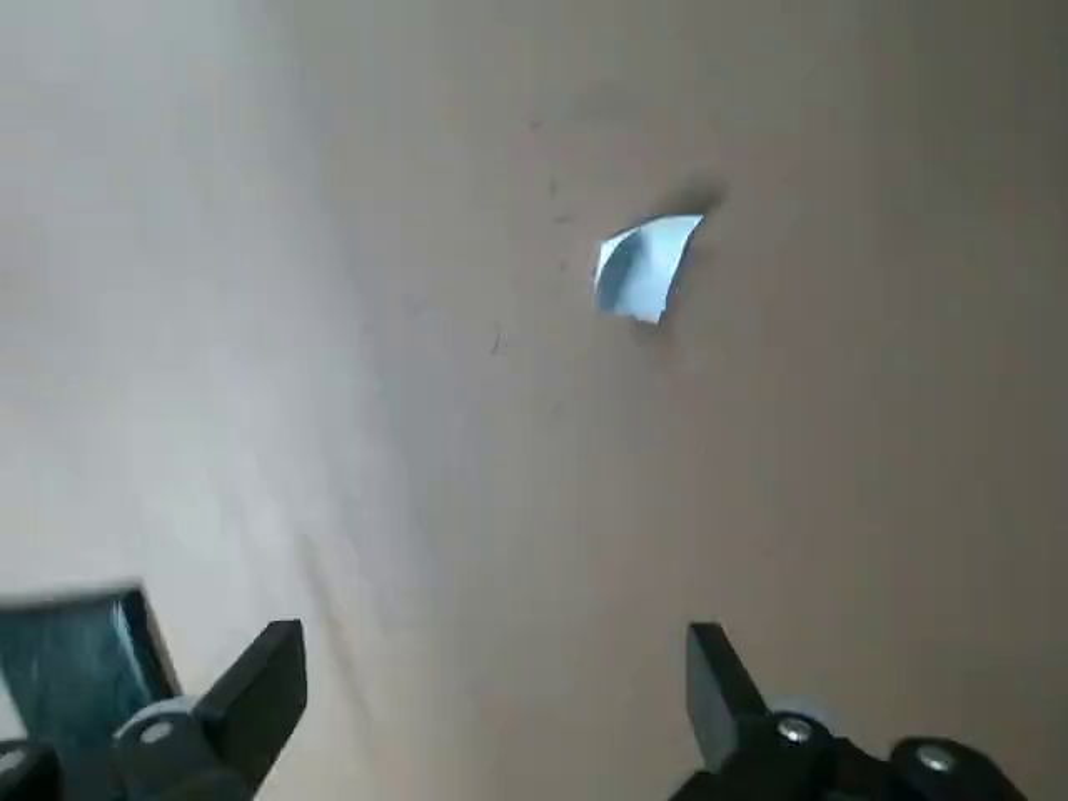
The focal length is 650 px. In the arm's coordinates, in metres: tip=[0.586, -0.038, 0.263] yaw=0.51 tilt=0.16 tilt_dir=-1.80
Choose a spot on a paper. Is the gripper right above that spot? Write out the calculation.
Paper: at (639, 259)
Going straight down, the gripper lands at: (567, 395)
Gap right in the image ≈ 0.042 m
Gap up in the image ≈ 0.084 m
Image right, in the arm's axes = (cos(yaw), sin(yaw)) = (cos(0.51), sin(0.51)) = (0.873, 0.488)
Image up, in the arm's axes = (-sin(yaw), cos(yaw)) = (-0.488, 0.873)
Move = gap right * image right + gap up * image up = 0.042 * (0.873, 0.488) + 0.084 * (-0.488, 0.873) = (-0.004, 0.094) m
Target = tip + move = (0.586, -0.038) + (-0.004, 0.094) = (0.582, 0.056) m
Distance to move = sqrt((-0.004)^2 + 0.094^2) = 0.094 m
Lined up (within 0.02 m)? 0.094 >= 0.02, so no
